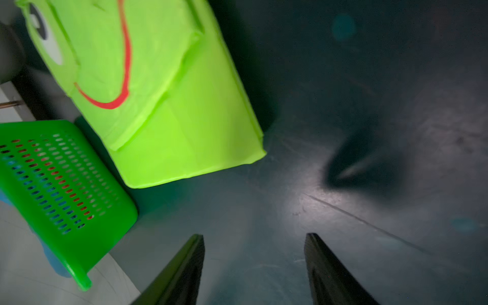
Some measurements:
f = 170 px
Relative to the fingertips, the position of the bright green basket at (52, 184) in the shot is higher.
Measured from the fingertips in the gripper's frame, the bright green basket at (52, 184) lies 25.6 cm to the left, 5.1 cm down and 11.7 cm forward.
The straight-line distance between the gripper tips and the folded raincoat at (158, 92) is 11.4 cm.
